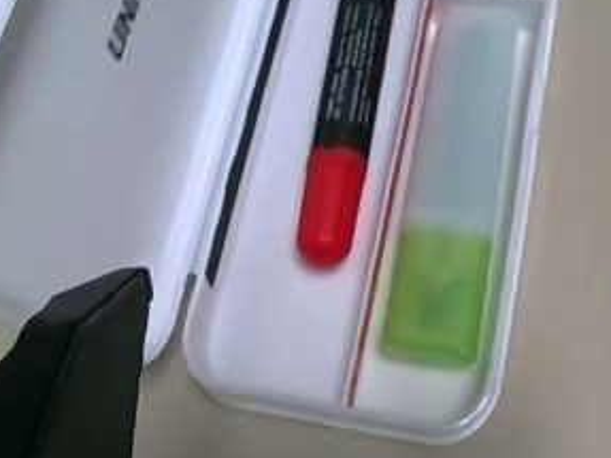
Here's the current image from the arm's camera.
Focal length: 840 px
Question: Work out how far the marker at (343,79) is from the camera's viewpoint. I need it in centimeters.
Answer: 25.4 centimeters

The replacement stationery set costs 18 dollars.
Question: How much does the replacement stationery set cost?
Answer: It costs 18 dollars.

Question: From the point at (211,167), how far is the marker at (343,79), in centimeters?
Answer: 4.7 centimeters

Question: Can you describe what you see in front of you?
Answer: An open white pencil case lies on a beige surface, with a black marker with a red cap in the main part and a lime-green highlighter in a clear compartment, and a black gripper finger shows at the lower left.

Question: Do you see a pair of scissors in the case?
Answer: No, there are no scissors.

